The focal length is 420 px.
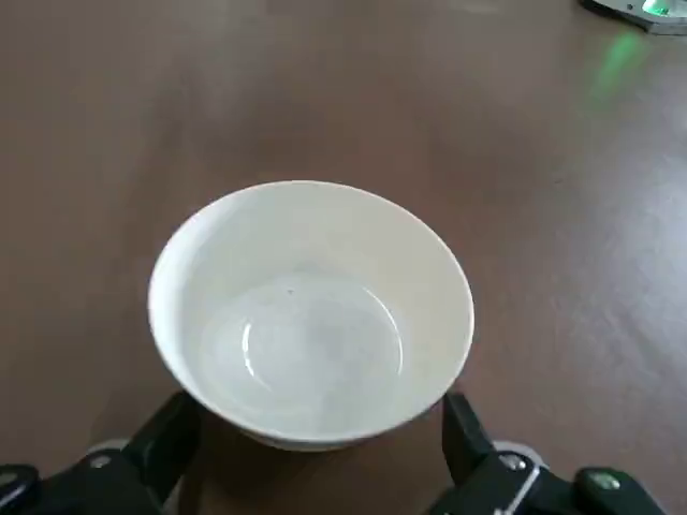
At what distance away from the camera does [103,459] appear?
0.315 ft

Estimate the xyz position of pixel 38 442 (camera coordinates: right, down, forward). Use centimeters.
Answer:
(-11.1, 6.4, 14.9)

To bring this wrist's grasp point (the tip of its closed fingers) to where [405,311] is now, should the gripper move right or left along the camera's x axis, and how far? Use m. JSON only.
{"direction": "right", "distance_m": 0.036}

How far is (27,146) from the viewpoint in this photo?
0.253 metres

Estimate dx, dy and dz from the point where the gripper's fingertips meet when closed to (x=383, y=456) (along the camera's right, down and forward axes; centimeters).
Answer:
(2.3, 2.5, 0.6)

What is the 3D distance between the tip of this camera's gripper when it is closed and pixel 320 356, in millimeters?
29

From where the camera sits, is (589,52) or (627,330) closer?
(627,330)

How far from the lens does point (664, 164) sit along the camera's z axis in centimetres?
34.8

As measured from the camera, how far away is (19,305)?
0.600 feet

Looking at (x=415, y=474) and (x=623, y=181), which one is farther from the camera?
(x=623, y=181)

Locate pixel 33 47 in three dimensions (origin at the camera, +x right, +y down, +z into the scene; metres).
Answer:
(-0.249, -0.173, 0.331)

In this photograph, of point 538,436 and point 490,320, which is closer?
point 538,436

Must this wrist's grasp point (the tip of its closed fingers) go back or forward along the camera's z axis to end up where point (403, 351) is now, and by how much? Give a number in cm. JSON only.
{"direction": "forward", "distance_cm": 3.1}

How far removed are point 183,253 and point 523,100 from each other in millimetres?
361

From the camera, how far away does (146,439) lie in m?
0.109

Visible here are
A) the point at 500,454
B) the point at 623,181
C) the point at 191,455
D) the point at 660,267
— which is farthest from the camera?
the point at 623,181

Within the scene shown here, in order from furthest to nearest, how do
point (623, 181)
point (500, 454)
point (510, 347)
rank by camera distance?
point (623, 181), point (510, 347), point (500, 454)

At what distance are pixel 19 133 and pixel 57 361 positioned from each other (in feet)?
0.575

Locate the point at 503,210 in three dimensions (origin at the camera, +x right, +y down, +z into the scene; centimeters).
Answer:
(10.5, -3.5, 27.6)

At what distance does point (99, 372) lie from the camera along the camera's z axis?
0.552 feet

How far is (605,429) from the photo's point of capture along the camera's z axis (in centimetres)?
18.2

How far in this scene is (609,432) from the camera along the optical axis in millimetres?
181

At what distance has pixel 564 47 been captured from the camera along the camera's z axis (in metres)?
0.508

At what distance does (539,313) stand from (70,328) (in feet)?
0.743

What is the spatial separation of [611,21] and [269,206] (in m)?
0.685

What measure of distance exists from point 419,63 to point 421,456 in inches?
14.78

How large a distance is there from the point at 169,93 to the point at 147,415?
25.0 cm
